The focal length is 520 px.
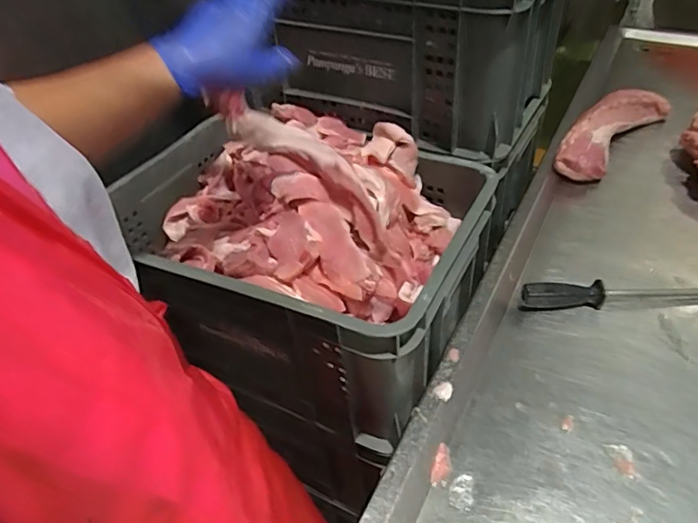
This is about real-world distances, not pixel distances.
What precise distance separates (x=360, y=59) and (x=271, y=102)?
0.593 ft

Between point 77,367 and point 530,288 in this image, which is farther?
point 530,288

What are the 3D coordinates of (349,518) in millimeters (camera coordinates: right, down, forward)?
(3, 438, 894)

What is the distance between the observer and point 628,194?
0.97 meters

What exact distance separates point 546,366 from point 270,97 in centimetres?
60.7

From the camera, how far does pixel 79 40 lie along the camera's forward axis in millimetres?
842

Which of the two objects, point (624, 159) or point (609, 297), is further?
point (624, 159)

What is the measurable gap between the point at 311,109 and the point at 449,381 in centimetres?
49.6

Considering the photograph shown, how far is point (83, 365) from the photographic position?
0.805 ft

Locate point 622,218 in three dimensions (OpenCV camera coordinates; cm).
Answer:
(49.6, -7.8, 91.5)

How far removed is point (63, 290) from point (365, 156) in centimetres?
53.1

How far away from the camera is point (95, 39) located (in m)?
0.86

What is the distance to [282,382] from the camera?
726 millimetres

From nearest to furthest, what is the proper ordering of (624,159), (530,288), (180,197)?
(530,288) → (180,197) → (624,159)

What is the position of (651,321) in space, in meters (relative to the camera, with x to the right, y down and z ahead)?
(0.442, 0.088, 0.736)

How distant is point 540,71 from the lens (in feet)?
2.92

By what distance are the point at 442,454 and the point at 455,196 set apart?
0.38 m

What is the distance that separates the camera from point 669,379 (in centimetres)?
66.2

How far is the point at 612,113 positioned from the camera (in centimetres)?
104.7

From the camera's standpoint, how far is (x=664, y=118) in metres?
1.15

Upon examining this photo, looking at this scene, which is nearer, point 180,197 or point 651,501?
point 651,501

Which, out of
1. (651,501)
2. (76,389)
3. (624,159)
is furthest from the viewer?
(624,159)

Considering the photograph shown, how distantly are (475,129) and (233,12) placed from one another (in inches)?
14.91
